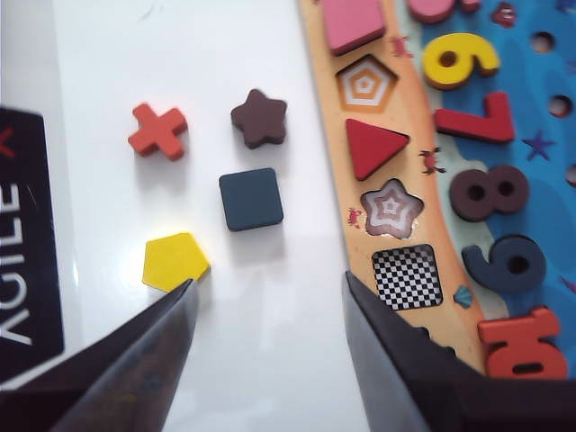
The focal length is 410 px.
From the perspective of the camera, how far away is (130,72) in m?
0.257

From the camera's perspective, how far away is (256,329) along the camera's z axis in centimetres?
24.5

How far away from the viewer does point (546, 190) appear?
22.6 cm

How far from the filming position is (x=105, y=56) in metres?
0.256

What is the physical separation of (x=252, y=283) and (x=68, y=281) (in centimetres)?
10.6

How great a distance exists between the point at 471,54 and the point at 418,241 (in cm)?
11.1

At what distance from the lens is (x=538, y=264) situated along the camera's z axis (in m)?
0.219

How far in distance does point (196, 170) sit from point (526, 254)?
0.194 metres

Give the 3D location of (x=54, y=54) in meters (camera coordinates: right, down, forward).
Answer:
(-0.147, -0.099, 0.252)

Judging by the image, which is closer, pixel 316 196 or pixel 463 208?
pixel 463 208

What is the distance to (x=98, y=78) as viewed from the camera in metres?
0.254

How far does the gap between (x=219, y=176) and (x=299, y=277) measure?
80mm

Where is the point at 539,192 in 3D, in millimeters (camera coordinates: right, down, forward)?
(136, -12, 227)

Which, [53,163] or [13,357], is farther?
[53,163]

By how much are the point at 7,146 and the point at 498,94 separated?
281mm

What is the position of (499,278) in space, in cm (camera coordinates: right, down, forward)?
(11.2, 3.5, 22.2)

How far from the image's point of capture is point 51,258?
0.239m

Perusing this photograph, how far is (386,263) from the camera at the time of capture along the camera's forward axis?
0.791ft

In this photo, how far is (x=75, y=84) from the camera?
0.826 feet

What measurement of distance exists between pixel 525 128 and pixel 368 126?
0.086m
